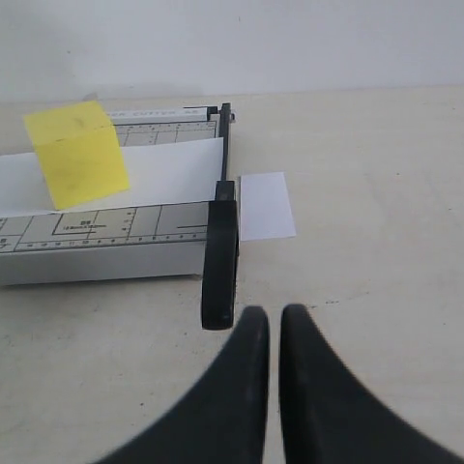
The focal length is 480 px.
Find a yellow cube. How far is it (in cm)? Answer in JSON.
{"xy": [76, 154], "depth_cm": 36.7}
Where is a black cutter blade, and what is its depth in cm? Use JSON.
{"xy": [222, 237], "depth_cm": 29.8}
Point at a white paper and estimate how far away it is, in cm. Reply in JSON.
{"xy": [163, 174], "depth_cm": 42.5}
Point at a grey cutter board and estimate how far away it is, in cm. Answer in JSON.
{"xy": [86, 246], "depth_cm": 34.9}
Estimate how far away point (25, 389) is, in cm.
29.9
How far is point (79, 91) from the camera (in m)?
0.653
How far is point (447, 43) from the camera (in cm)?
62.6
